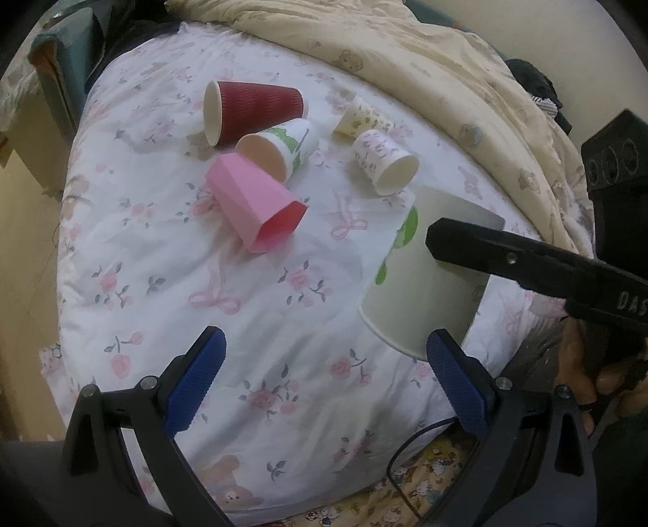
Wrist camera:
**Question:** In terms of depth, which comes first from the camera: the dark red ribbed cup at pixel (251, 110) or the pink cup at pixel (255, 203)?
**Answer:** pink cup

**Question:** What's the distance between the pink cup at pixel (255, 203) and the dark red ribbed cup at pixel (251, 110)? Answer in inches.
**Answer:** 5.3

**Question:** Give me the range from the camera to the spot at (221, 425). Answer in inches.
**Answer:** 6.4

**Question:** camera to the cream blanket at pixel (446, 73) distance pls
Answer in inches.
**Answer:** 18.1

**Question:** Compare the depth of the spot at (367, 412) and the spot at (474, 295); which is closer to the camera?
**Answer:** spot at (474, 295)

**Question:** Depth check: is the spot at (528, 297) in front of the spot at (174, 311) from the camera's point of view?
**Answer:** No

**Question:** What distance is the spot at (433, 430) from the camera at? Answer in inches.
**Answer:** 8.1

